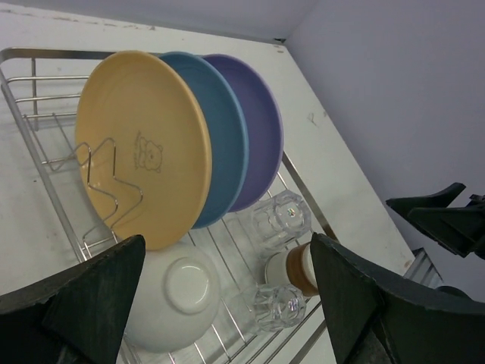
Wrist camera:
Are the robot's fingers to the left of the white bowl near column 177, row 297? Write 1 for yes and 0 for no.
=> 0
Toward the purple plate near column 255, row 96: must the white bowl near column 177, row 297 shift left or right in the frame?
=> right
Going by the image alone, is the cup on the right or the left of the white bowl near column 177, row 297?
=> right
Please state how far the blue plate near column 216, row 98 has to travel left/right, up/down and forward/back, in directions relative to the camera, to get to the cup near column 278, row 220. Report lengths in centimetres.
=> right 7.2 cm; down 13.4 cm; forward 7.6 cm
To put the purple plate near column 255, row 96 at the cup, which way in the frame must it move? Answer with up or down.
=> down
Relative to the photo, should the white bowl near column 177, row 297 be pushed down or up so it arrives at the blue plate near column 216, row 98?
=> up
